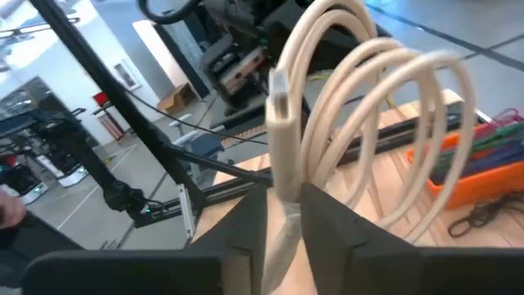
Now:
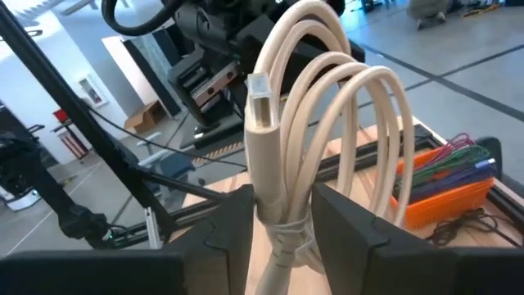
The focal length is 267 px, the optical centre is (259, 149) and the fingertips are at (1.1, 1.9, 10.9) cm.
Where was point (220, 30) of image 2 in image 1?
[248, 14]
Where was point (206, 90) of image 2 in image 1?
[234, 75]
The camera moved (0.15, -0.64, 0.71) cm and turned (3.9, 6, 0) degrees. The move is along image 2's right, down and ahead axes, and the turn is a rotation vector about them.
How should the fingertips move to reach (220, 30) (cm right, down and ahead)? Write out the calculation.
Match in image 1: (248, 14)
Lens distortion: small
Corrected for the turn = (248, 14) rotated by (-3.9, -6, 0) degrees = (221, 35)
Disparity in y = 35 - 30 = 5 px, too small to triangulate
Depth ≈ 21.4 cm
Right of the camera = (x - centre x) * depth / focal length = (220 - 259) * 21.4 / 267 = -3.1 cm
Down from the camera = (y - centre y) * depth / focal length = (30 - 149) * 21.4 / 267 = -9.5 cm
Offset = (right, down, depth) - fingertips = (-3.1, -9.5, 21.4) - (1.1, 1.9, 10.9) = (-4.2, -11.4, 10.5) cm
Between the fingers? no
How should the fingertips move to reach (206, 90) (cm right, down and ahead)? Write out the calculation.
Match in image 1: (234, 75)
Lens distortion: small
Corrected for the turn = (234, 75) rotated by (-3.9, -6, 0) degrees = (206, 93)
Disparity in y = 93 - 90 = 3 px, too small to triangulate
Depth ≈ 19.9 cm
Right of the camera = (x - centre x) * depth / focal length = (206 - 259) * 19.9 / 267 = -4.0 cm
Down from the camera = (y - centre y) * depth / focal length = (90 - 149) * 19.9 / 267 = -4.4 cm
Offset = (right, down, depth) - fingertips = (-4.0, -4.4, 19.9) - (1.1, 1.9, 10.9) = (-5.1, -6.3, 9.0) cm
Between the fingers? no
